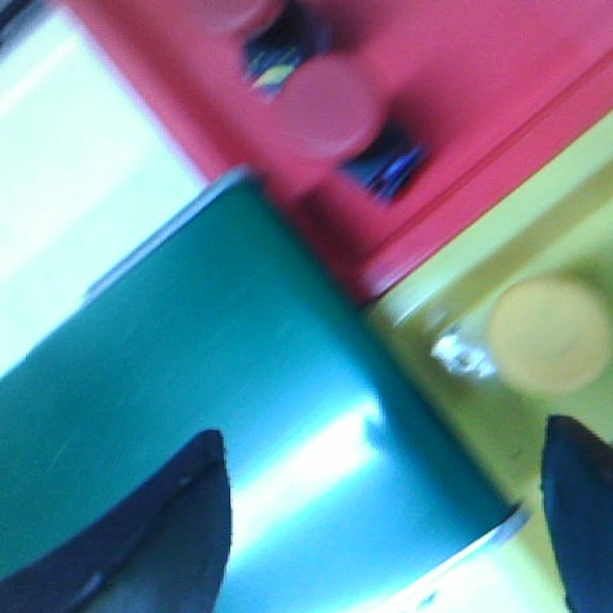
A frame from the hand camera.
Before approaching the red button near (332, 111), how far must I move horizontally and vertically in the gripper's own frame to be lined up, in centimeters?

left: 2.0 centimeters / up: 5.4 centimeters

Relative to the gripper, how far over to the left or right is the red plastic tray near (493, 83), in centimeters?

right: 4.6 centimeters

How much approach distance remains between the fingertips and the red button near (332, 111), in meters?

0.127 meters

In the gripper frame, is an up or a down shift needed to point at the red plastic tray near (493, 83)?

up

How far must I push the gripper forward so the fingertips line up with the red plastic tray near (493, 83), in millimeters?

200 millimeters

